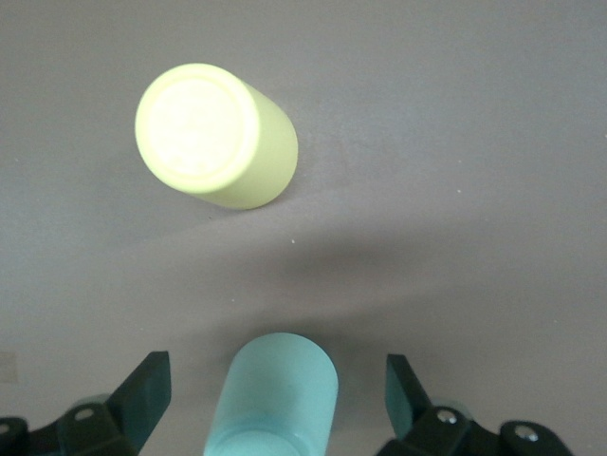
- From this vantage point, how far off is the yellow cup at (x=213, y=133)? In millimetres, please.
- 159 millimetres
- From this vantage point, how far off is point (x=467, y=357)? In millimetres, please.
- 242 millimetres
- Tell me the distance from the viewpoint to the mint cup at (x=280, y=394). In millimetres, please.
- 186 millimetres
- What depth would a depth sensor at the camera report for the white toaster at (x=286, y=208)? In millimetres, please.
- Not in this picture
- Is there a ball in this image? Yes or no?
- No
